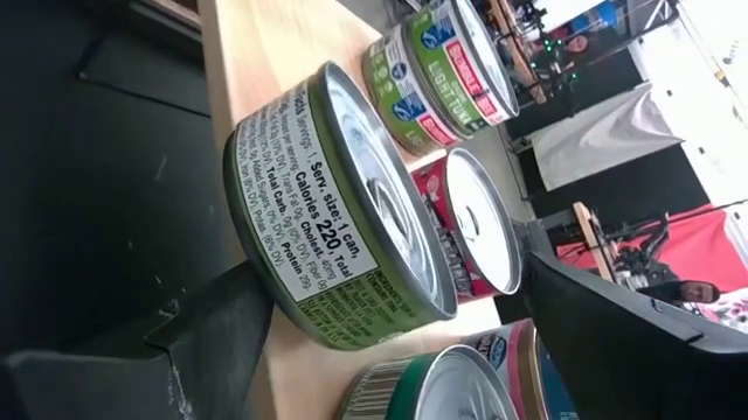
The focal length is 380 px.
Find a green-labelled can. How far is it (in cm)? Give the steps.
Location: (414, 118)
Edges: (374, 44), (438, 147)
Apparent size = √((438 - 374)² + (147 - 44)²) = 121 px
Actual size ≈ 7.4 cm
Depth = focal length × actual size / apparent size = 380 × 7.4 / 121 = 23.2 cm
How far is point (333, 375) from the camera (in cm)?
13.0
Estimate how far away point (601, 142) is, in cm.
419.1
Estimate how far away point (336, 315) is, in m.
0.093
